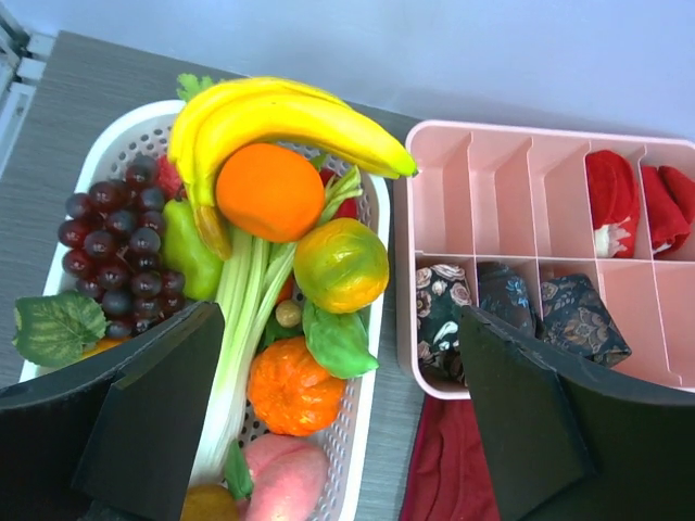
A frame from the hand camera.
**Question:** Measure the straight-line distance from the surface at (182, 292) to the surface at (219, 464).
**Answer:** 5.4 inches

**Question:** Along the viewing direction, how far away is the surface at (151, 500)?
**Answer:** 3.8 inches

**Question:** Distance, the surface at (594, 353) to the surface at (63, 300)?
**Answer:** 16.1 inches

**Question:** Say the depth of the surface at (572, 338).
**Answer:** 14.0 inches

